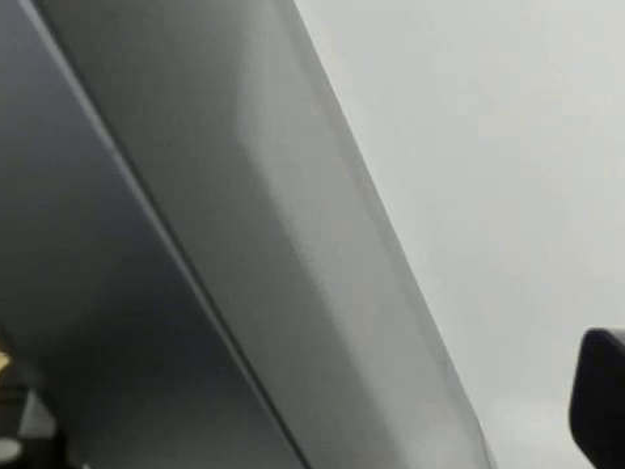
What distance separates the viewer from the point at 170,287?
0.369 ft

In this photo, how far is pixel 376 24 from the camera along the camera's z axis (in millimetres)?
351

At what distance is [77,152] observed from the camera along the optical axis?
101 mm

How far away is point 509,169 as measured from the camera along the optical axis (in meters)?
0.388

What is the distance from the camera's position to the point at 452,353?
0.439 m

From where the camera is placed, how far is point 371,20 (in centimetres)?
35.0

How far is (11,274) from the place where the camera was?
0.109 m

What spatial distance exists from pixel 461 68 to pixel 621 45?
57mm

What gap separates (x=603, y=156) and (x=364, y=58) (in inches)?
4.20

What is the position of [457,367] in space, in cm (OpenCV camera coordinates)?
(6.7, 6.3, 44.4)

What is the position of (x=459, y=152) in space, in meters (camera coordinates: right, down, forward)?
(0.058, -0.033, 0.382)

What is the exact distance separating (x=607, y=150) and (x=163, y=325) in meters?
0.305

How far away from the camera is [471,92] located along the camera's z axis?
0.368m

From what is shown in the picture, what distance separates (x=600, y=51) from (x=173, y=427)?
28.5 centimetres

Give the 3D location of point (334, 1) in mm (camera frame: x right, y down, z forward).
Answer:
(7, -87, 345)

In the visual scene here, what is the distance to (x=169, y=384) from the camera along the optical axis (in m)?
0.122

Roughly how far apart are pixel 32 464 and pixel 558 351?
0.364 metres

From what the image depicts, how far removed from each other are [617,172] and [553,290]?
0.199ft
